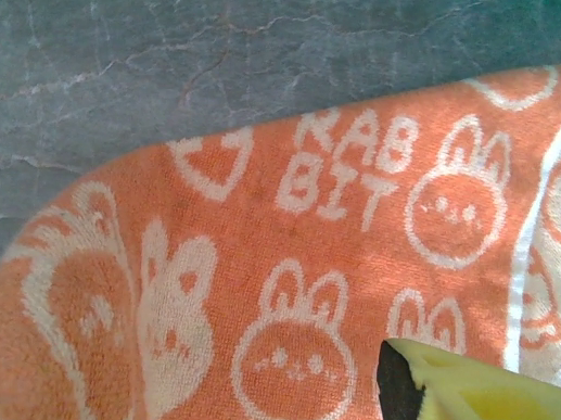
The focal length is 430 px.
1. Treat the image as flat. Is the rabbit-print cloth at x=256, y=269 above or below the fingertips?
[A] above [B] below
A
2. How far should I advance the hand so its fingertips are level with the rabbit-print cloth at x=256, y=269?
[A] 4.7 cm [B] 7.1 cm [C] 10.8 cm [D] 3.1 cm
B
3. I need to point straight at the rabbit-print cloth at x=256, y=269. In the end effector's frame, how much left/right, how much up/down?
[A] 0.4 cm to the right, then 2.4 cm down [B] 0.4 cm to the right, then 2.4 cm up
A
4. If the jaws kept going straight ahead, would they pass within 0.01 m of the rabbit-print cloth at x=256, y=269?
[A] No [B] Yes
A
